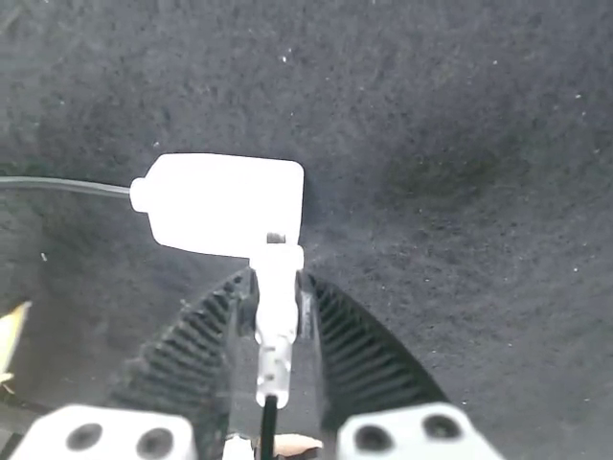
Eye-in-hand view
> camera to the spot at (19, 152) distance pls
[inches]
About 5.9 in
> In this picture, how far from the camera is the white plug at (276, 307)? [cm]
About 11.9 cm
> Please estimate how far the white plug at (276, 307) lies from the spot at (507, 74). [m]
About 0.090 m
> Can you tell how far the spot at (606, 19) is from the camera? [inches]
About 4.3 in
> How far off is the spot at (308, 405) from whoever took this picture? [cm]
About 23.0 cm
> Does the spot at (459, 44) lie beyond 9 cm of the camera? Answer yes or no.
Yes
